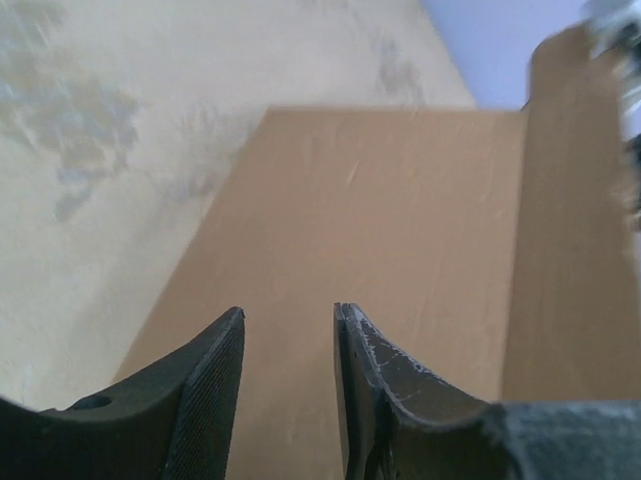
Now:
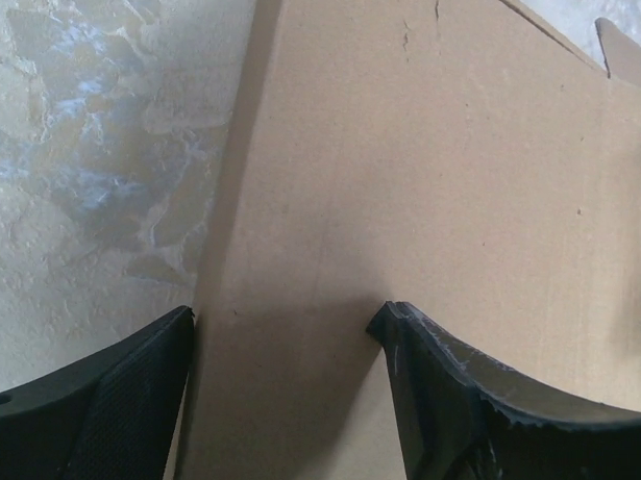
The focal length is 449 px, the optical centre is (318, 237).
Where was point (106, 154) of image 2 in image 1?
[8, 75]
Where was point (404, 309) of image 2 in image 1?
on the gripper
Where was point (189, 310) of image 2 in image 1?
on the gripper
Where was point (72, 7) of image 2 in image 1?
[13, 9]
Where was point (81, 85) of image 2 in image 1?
[5, 42]
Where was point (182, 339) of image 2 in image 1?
on the gripper
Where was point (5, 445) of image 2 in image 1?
on the gripper
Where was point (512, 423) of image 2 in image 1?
on the gripper
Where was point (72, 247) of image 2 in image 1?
out of view
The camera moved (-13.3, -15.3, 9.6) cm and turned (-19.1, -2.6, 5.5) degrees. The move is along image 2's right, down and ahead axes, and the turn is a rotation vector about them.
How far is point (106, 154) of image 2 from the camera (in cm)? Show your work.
In image 1: (8, 75)
Lens distortion: small
Corrected for the turn = (8, 75) rotated by (19.1, 2.6, -5.5) degrees = (-41, -77)
Parallax in y = -77 - 154 = -231 px
Pixels from centre = -77 - 237 = -314 px
Depth = (focal length * move down - pixels from centre * move ahead) / parallax = (449 * (-15.3) - (-314) * 9.6) / (-231) = (-6869.7 - (-3014.4)) / (-231) = -3855.3 / (-231) = 16.7 cm
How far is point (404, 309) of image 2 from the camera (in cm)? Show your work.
In image 1: it moves with the camera, so can't triangulate
Estimated depth ≈ 14.1 cm
